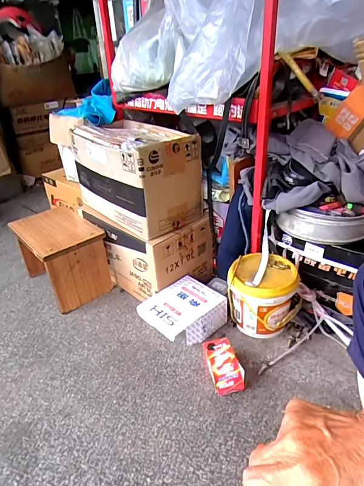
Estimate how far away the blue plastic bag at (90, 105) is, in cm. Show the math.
Edges: (58, 115), (108, 79)
Physical size ≈ 20.3 cm
Apparent size = √((108 - 58)² + (115 - 79)²) = 62 px
Focal length ≈ 340 px
Distance = focal length · physical size / apparent size = 340 · 20.3 / 62 = 111.3 cm
